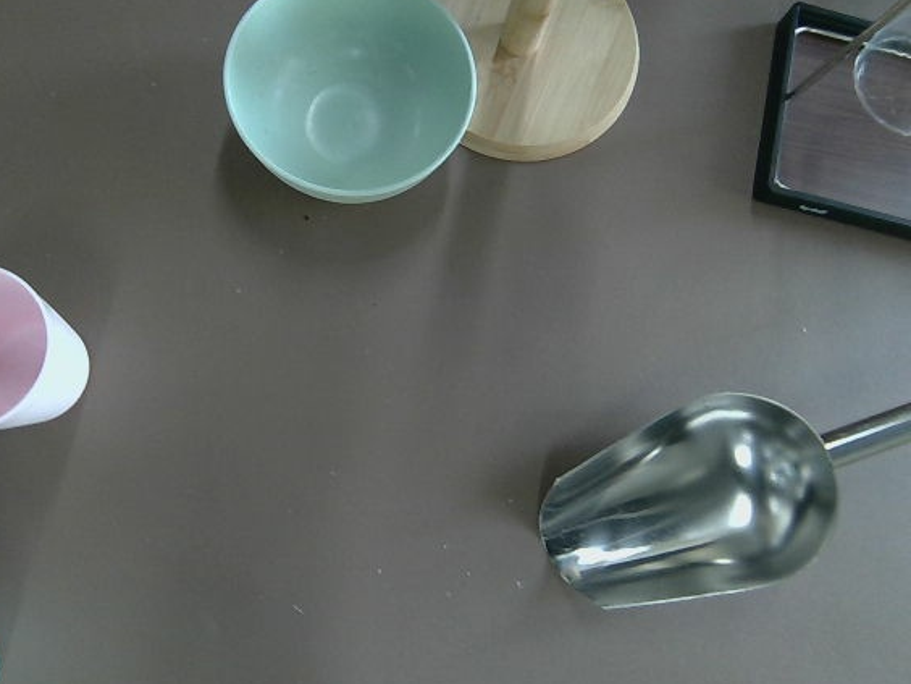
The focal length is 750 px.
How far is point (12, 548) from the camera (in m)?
0.392
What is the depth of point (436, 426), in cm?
41.8
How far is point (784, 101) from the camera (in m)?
0.463
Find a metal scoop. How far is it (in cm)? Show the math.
Location: (711, 500)
Opposite edges: (714, 395), (742, 589)
Span in pixels = √((742 - 714)² + (589 - 395)²) = 196 px
Physical span ≈ 9.9 cm
Distance from the camera = focal length × physical span / span in pixels = 750 × 9.9 / 196 = 37.9 cm
